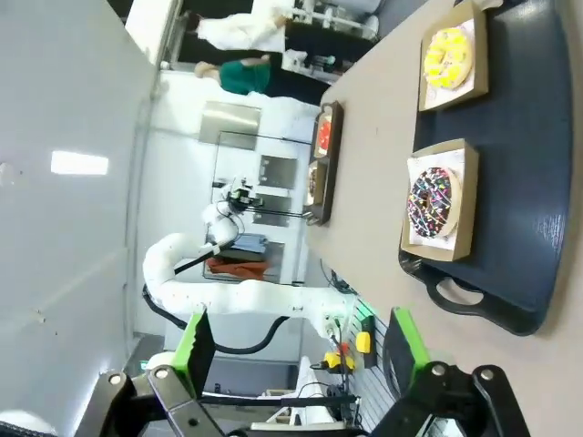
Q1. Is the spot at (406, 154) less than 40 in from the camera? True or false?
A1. true

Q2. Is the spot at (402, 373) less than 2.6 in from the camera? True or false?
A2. false

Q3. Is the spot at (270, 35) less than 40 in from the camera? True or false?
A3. false

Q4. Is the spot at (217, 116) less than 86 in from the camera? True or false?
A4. false

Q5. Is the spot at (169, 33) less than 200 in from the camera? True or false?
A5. true

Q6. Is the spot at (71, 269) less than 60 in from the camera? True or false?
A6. false

